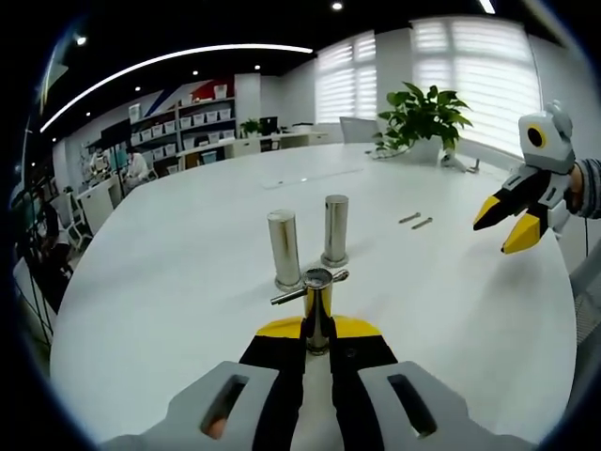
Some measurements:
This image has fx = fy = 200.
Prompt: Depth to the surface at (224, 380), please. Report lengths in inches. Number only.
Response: 1.8

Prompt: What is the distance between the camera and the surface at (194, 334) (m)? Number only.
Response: 0.115

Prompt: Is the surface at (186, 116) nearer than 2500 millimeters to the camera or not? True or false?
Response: false

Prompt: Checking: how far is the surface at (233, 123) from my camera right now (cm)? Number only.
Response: 399.6

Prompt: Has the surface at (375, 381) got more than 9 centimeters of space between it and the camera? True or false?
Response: false

